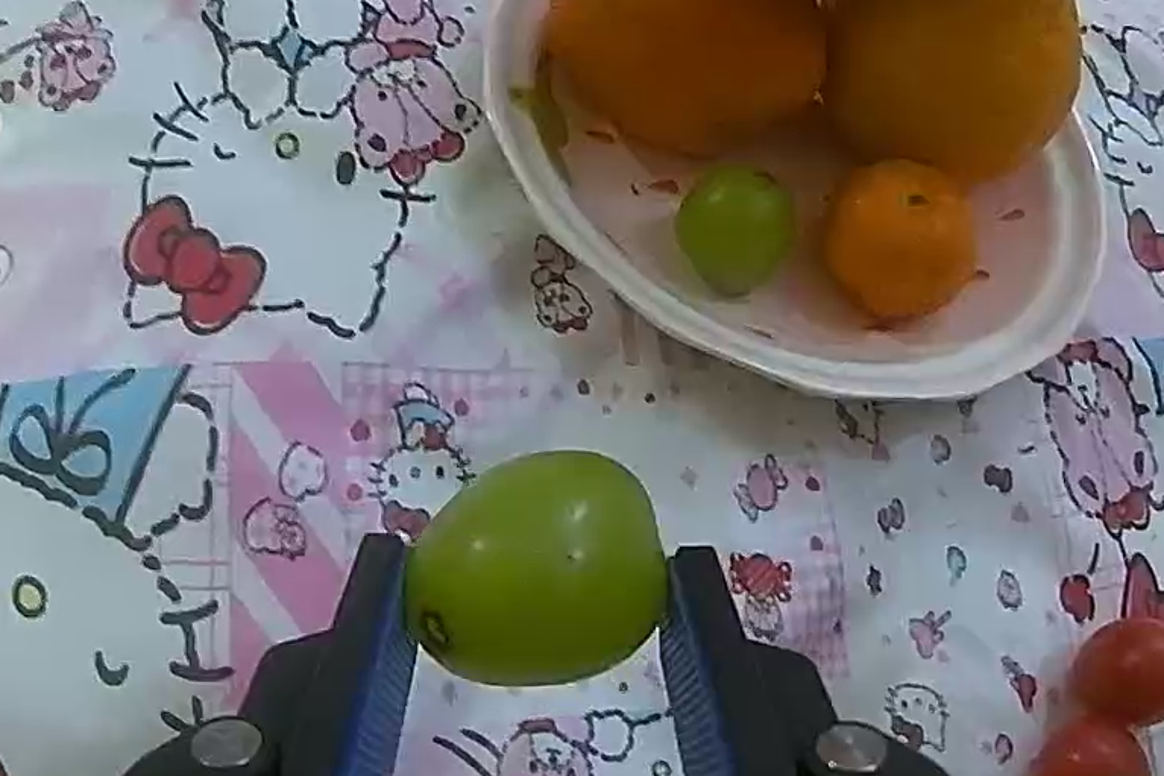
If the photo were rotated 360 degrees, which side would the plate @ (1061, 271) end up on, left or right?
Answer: right
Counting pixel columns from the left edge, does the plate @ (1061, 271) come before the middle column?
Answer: no
